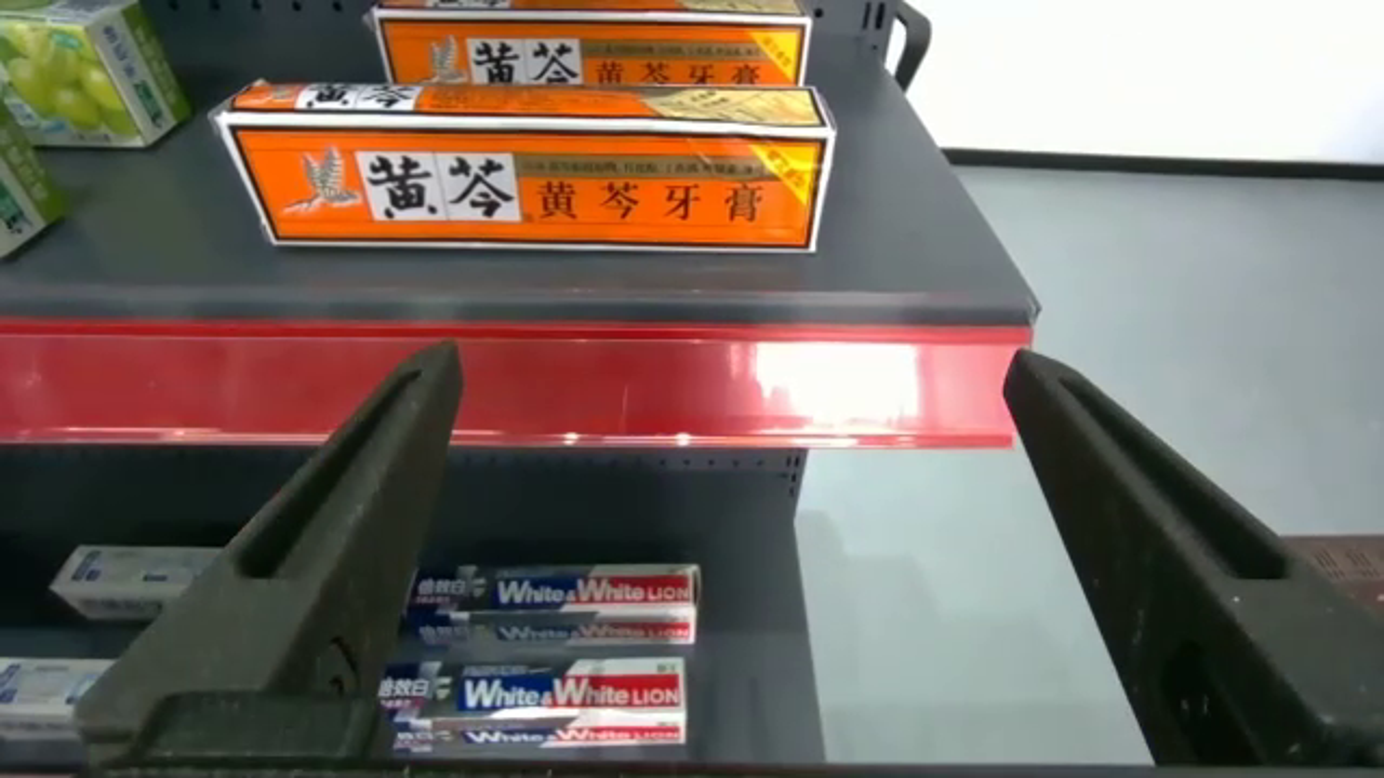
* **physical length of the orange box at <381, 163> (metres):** 0.19
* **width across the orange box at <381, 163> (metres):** 0.05
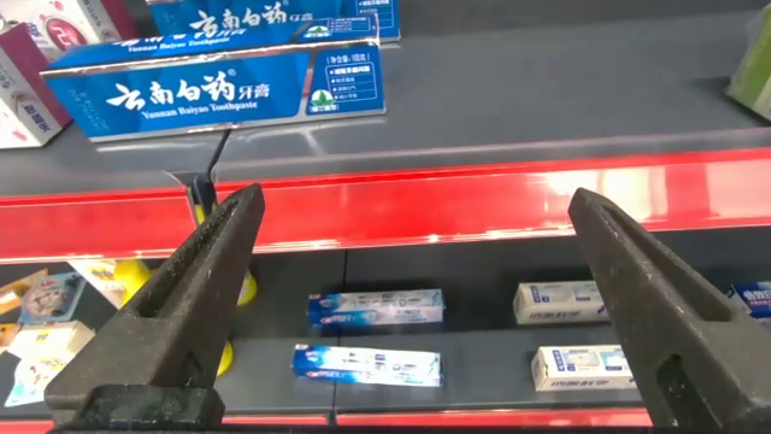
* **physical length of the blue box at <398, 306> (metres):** 0.21
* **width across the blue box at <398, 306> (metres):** 0.05
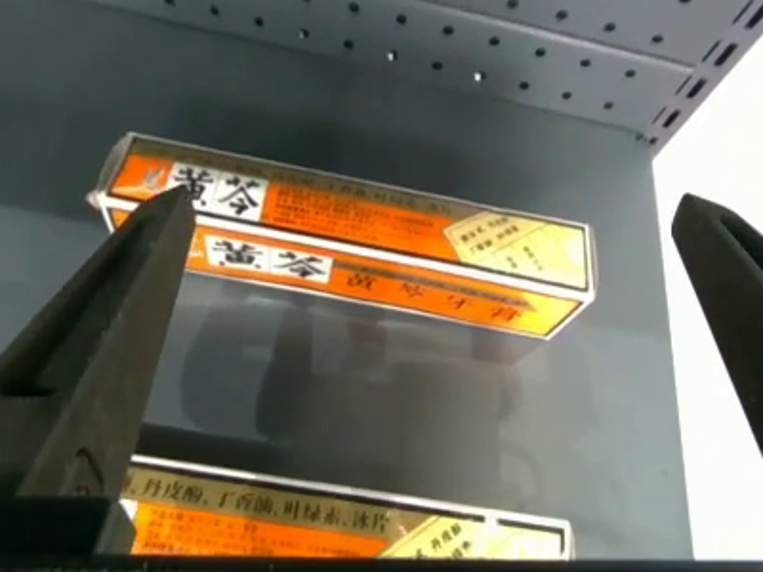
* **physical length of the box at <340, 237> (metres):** 0.19
